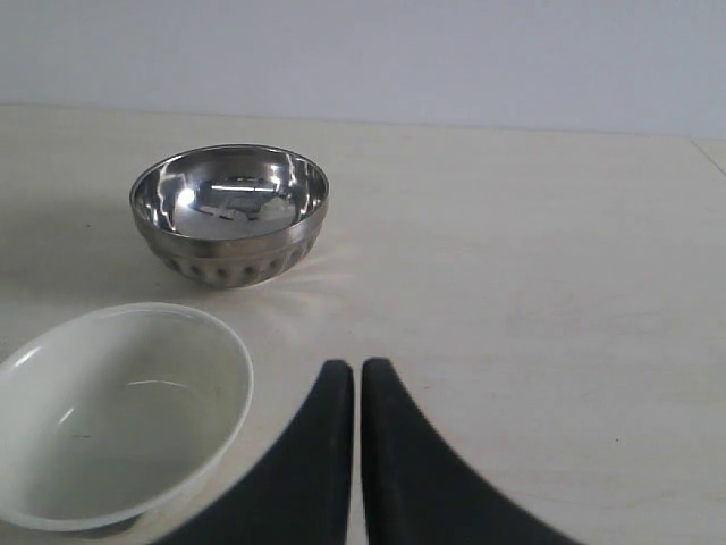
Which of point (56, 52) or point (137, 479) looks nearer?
point (137, 479)

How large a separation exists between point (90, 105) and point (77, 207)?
0.787 ft

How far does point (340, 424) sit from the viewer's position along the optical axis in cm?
8.8

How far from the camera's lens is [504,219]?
502 mm

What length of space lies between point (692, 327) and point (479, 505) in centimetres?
39.3

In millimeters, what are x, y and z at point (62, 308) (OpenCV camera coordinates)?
(-204, 40, 385)

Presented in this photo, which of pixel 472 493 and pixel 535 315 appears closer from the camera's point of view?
pixel 472 493

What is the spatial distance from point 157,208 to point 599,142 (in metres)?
0.497

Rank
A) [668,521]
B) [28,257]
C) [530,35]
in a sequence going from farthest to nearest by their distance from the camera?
[530,35] → [28,257] → [668,521]

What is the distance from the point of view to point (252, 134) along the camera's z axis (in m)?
0.633

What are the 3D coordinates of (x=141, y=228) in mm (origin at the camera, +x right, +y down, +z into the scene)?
(-142, -14, 362)

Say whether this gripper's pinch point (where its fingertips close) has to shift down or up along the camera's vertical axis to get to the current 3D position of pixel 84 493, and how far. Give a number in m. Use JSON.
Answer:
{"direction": "down", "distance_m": 0.085}

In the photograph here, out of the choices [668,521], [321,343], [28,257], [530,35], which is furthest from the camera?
[530,35]

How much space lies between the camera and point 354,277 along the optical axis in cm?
42.4

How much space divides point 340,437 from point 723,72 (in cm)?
70.4

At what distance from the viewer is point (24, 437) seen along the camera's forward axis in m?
0.277

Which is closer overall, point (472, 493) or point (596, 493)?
point (472, 493)

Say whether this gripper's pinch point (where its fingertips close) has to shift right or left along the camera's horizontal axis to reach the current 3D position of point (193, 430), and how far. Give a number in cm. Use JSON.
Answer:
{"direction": "left", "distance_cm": 9.0}

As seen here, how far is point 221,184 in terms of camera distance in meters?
0.443

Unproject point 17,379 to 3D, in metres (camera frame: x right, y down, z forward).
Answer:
(-0.165, 0.062, 0.272)

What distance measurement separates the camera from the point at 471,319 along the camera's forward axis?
39.0cm

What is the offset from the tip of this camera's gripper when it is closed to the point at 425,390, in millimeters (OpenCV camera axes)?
(39, 52, 217)

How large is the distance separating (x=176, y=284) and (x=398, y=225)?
191mm

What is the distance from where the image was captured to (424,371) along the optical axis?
349 mm

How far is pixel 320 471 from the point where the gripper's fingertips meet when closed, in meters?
0.046

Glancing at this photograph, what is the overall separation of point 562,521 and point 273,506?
0.256 metres

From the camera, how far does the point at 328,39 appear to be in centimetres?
61.4
